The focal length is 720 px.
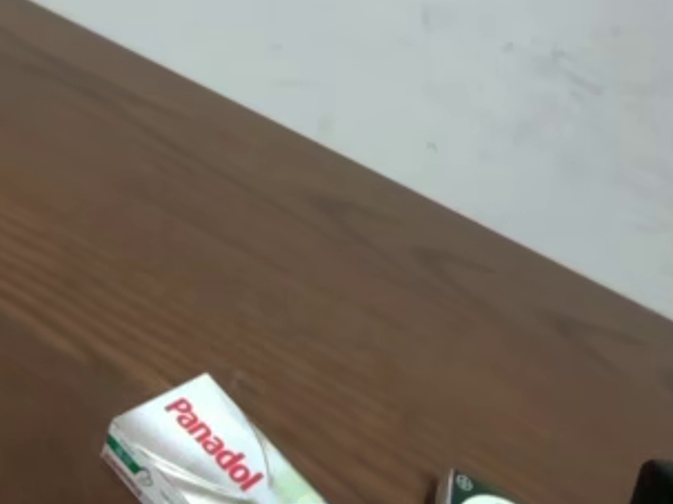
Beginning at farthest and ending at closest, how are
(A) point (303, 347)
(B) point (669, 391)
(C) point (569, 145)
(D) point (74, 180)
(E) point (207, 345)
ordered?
(C) point (569, 145), (B) point (669, 391), (D) point (74, 180), (A) point (303, 347), (E) point (207, 345)

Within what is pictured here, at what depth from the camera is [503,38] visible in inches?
21.59

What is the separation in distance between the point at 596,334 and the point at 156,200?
334mm

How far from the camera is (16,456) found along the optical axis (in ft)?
0.88

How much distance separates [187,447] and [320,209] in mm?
278

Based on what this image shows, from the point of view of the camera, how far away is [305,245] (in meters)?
0.48

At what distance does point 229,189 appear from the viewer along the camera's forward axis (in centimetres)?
49.6

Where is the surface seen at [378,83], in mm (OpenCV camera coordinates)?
(32, -135, 581)

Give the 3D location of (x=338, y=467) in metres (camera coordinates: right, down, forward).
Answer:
(0.000, 0.100, 0.336)

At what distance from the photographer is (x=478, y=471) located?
14.78 inches

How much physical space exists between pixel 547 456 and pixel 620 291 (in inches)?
10.14

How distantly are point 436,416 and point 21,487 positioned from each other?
0.22 metres

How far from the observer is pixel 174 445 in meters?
0.27

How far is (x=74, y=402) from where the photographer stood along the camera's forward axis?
29.9 cm

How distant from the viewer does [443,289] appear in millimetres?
508

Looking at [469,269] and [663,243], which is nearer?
[469,269]

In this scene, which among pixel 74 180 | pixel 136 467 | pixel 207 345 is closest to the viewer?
pixel 136 467

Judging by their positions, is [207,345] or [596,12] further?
[596,12]

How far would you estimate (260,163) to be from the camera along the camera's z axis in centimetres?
54.5

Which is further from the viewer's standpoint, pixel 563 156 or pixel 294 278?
pixel 563 156

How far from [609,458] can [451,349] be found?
0.11 m

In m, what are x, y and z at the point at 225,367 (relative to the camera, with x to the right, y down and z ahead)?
(-0.056, 0.057, 0.356)

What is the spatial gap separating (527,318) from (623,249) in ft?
0.44
